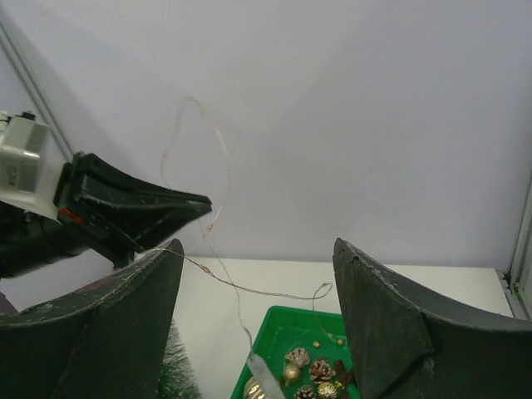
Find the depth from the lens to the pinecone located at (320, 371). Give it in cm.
approx. 63.0 centimetres
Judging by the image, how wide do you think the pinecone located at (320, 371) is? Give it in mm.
approx. 44 millimetres
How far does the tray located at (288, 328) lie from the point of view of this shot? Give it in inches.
approx. 30.3 inches
